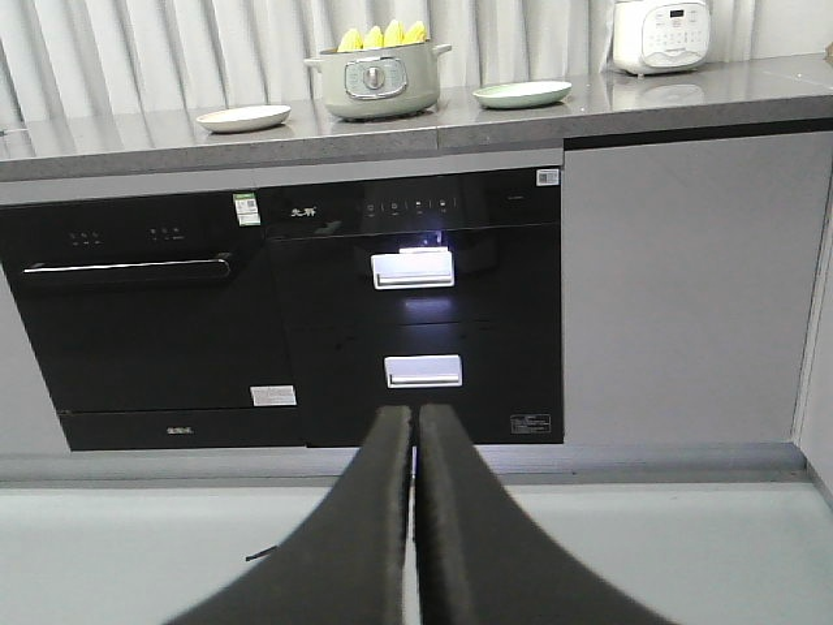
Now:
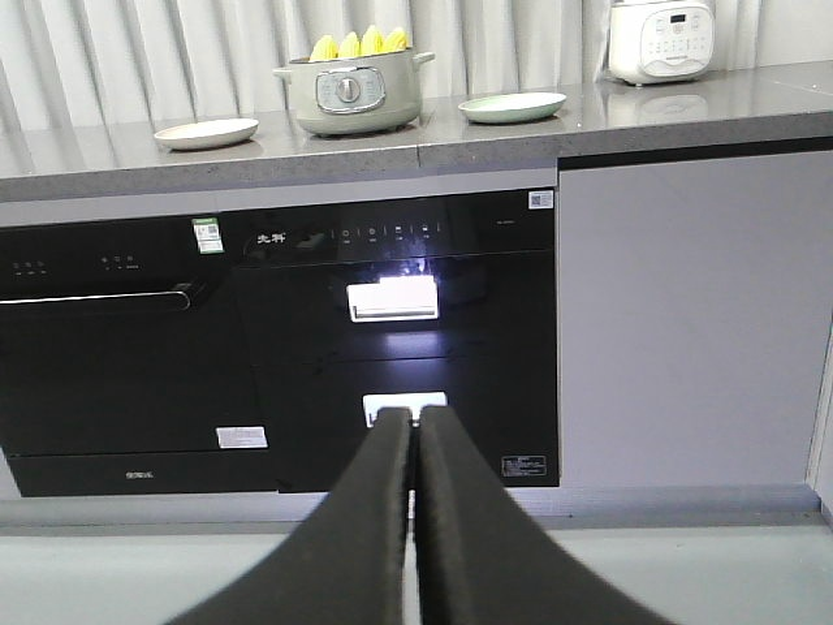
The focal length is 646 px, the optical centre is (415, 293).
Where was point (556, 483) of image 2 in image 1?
[560, 441]
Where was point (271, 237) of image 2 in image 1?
[303, 211]
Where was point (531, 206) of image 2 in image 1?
[539, 183]
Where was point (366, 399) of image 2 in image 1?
[387, 360]
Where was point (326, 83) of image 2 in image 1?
[353, 72]
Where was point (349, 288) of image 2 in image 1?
[372, 258]
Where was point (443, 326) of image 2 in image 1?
[458, 293]
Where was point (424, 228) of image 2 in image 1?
[442, 203]
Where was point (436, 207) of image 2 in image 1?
[452, 184]
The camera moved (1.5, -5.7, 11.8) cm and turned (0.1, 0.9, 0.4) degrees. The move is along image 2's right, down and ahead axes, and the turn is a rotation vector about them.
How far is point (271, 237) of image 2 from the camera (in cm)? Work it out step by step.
In image 1: (303, 211)
Lens distortion: small
With the camera's turn undone = (303, 211) rotated by (-0.1, -0.9, -0.4) degrees = (292, 213)
Shift in y = 213 - 237 = -24 px
Pixels from centre = 213 - 293 = -80 px
Depth = (focal length * move down - pixels from centre * move ahead) / shift = (646 * (-5.7) - (-80) * 11.8) / (-24) = (-3682.2 - (-944)) / (-24) = -2738.2 / (-24) = 114.1 cm
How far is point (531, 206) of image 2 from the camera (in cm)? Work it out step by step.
In image 1: (539, 183)
Lens distortion: small
With the camera's turn undone = (539, 183) rotated by (-0.1, -0.9, -0.4) degrees = (528, 184)
Shift in y = 184 - 206 = -22 px
Pixels from centre = 184 - 293 = -109 px
Depth = (focal length * move down - pixels from centre * move ahead) / shift = (646 * (-5.7) - (-109) * 11.8) / (-22) = (-3682.2 - (-1286.2)) / (-22) = -2396 / (-22) = 108.9 cm
